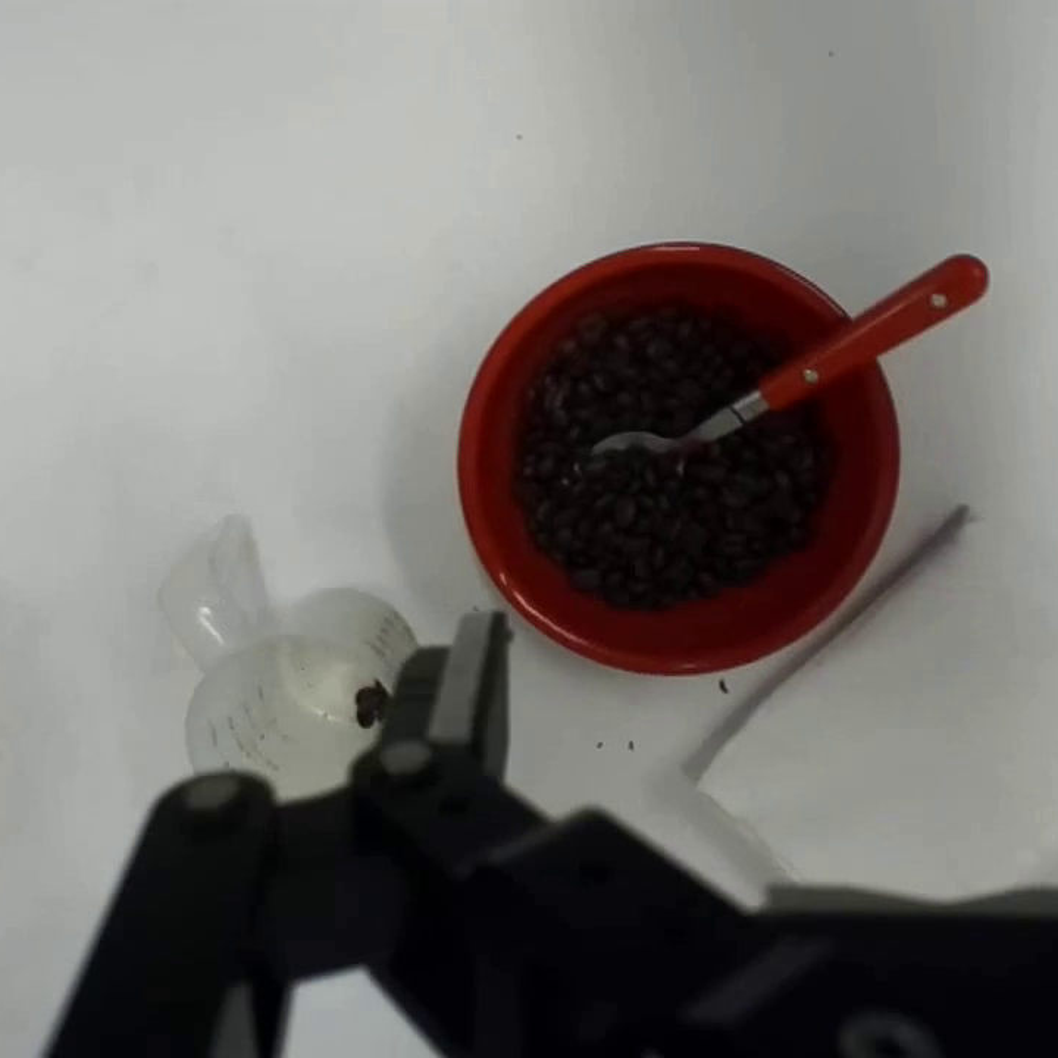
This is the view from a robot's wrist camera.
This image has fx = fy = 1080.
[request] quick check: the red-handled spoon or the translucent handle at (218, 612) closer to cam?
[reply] The red-handled spoon.
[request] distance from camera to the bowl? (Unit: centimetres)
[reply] 42.6 cm.
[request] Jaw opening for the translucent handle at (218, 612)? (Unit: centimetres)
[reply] 5.0 cm.
